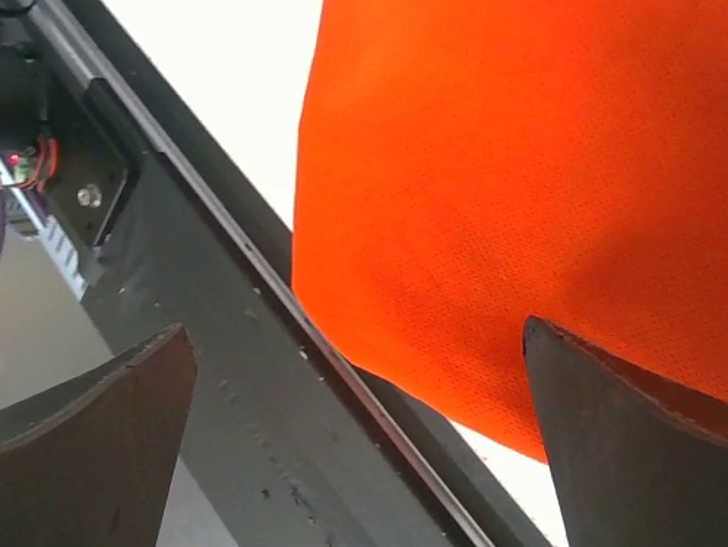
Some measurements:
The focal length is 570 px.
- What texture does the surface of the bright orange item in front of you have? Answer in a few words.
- A fine woven, mesh-like texture
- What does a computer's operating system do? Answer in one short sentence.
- It manages the computer's hardware and lets other programs run on it.
- Depth ordering question: the dark metal rail at column 230, row 360 in front of pixel column 28, row 180 relative to the camera? Answer in JSON.
- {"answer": true}
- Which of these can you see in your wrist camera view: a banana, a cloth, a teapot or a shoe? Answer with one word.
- Cloth
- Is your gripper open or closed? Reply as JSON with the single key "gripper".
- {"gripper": "open"}
